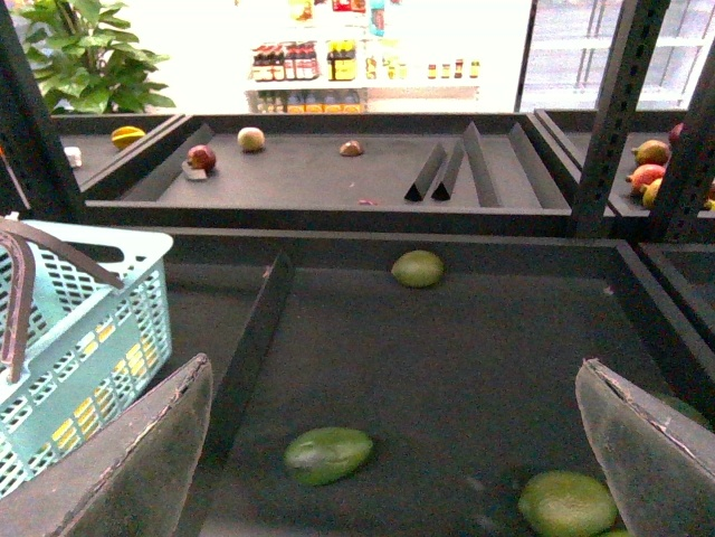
> How far is pixel (627,416) from me, looking through this camera in centimeters? No need to be exact. Number only.
8
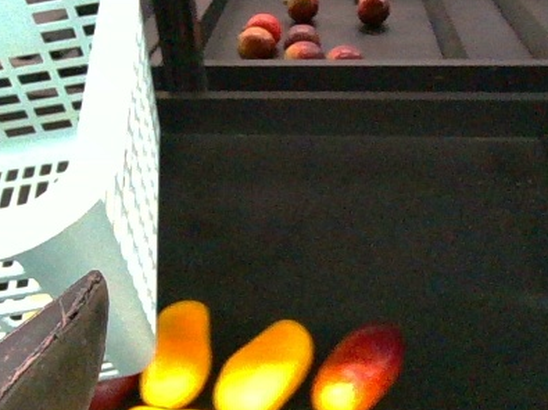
> How far is pixel (97,135) from me, looking through this camera in centimeters? No need to be exact. Number only.
19
